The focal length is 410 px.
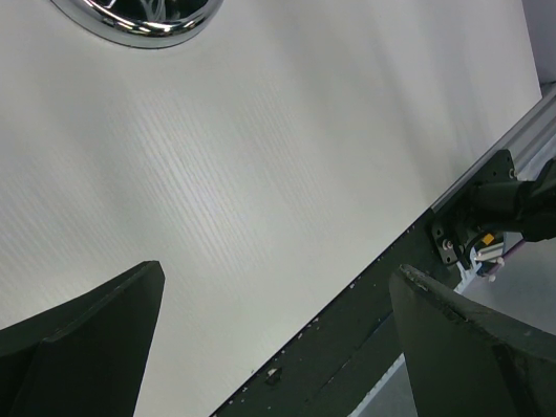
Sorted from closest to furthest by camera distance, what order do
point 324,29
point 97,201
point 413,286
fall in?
point 413,286 < point 97,201 < point 324,29

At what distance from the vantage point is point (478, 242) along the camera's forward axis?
1.754 feet

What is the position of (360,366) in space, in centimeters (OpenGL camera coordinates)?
(8.7, -16.6, -42.6)

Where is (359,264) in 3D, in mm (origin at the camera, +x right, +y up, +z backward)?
(84, -58, -426)

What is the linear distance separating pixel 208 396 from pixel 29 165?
0.22m

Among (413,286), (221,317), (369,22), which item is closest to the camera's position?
(413,286)

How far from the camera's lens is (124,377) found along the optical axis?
0.11 meters

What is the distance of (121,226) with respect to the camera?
291 millimetres

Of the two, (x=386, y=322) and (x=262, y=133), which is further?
(x=386, y=322)

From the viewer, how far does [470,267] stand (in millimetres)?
532

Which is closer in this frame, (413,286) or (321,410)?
(413,286)

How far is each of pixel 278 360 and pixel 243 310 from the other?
0.06m

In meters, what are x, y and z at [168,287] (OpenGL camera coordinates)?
(-0.084, -0.061, -0.312)

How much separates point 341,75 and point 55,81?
254mm

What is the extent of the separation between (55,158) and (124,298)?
19.3 cm

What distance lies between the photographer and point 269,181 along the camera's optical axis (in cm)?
36.1

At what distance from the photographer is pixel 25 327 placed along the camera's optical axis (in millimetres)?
87

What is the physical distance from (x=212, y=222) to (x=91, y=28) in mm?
160

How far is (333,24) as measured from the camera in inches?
15.60

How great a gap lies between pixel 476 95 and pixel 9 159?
20.70 inches

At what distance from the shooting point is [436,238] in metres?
0.48

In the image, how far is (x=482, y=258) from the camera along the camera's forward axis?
546 mm

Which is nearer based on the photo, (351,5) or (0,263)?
(0,263)
